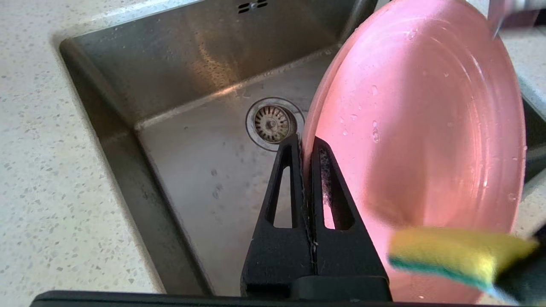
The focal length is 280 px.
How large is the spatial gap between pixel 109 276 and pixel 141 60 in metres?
0.28

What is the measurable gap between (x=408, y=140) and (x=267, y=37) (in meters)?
0.35

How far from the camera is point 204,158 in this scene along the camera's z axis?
478 mm

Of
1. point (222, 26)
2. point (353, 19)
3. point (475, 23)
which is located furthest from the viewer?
point (353, 19)

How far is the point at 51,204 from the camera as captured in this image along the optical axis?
22.3 centimetres

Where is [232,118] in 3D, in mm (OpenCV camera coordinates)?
(-80, -69, 514)

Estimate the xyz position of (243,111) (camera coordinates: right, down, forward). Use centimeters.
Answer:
(-5.9, -8.4, 52.2)

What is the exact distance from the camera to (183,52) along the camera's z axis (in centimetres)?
40.1

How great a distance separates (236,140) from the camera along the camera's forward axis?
1.641ft

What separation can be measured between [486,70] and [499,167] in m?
0.07

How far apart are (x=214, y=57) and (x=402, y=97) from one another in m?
0.33

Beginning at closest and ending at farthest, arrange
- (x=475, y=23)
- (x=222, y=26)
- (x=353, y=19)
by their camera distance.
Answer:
(x=475, y=23) < (x=222, y=26) < (x=353, y=19)

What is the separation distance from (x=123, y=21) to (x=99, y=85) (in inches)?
3.80

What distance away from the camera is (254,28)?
43.7 centimetres

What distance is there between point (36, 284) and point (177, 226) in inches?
9.09

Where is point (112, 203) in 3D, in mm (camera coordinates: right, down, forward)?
(-137, 40, 232)

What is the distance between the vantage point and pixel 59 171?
0.766ft

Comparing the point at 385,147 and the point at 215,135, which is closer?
the point at 385,147

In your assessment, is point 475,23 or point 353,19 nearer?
point 475,23

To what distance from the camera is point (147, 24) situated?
1.101 feet

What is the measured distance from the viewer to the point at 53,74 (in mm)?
266

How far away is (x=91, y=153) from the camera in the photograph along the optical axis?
0.24 meters
